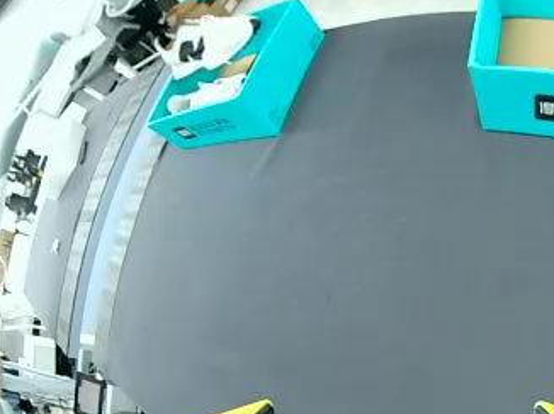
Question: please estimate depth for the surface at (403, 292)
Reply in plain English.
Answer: In this image, the depth of the surface at (403, 292) is roughly 44.9 cm.

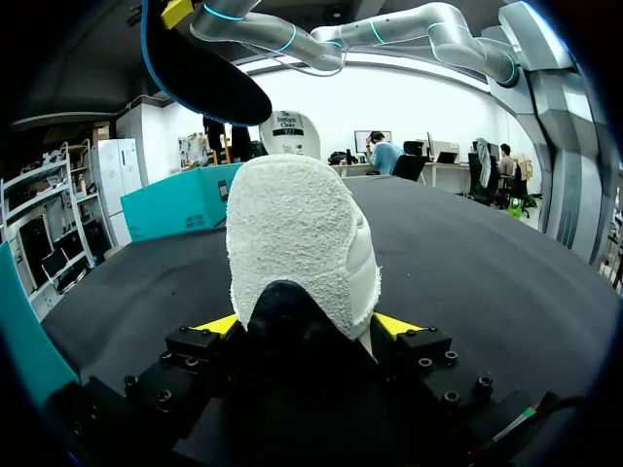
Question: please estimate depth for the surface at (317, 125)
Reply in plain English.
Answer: In this image, the depth of the surface at (317, 125) is roughly 280.4 cm.

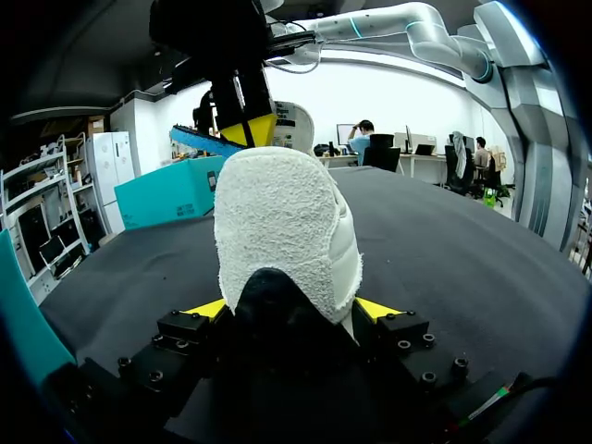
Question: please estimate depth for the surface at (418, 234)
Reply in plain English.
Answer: In this image, the depth of the surface at (418, 234) is roughly 22.6 cm.

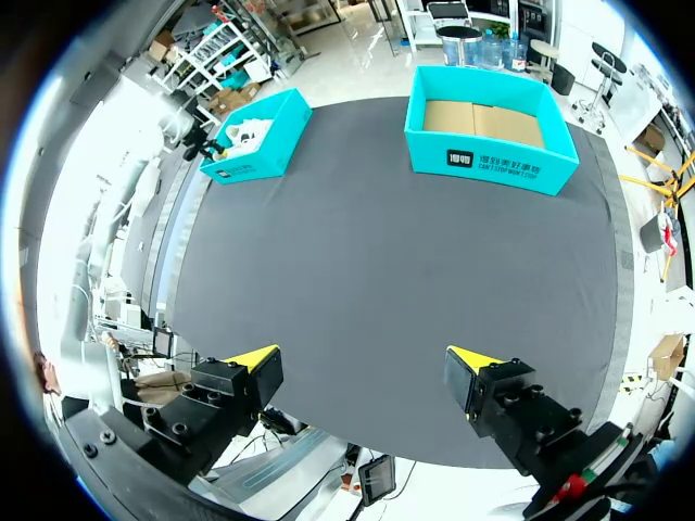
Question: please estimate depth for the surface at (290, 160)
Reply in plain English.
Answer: In this image, the depth of the surface at (290, 160) is roughly 65.2 cm.

